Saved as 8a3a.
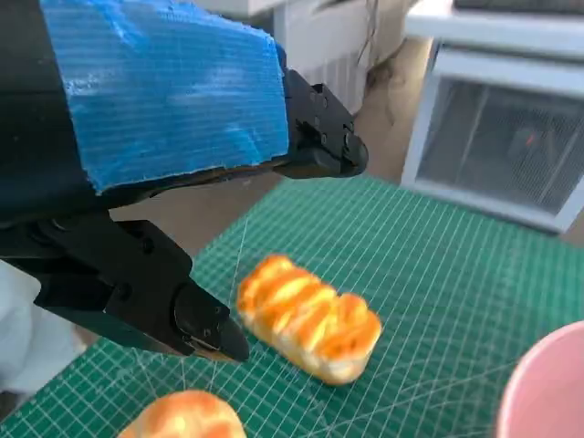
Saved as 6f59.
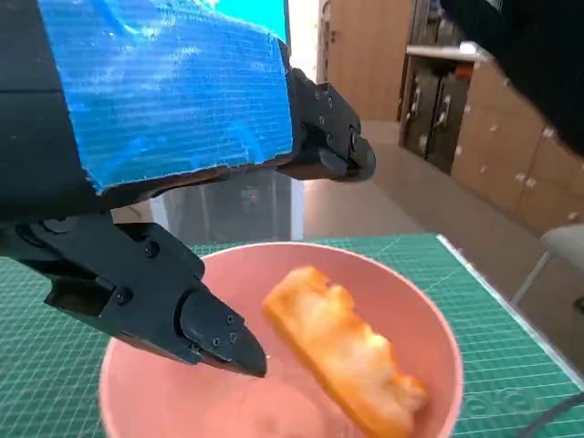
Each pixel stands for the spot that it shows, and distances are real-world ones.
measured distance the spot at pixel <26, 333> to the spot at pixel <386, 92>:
3.702m
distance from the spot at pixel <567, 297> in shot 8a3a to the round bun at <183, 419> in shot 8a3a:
0.318m
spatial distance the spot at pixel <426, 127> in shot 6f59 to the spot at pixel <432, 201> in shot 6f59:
0.925m
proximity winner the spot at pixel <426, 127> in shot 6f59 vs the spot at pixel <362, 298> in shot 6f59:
The spot at pixel <362, 298> in shot 6f59
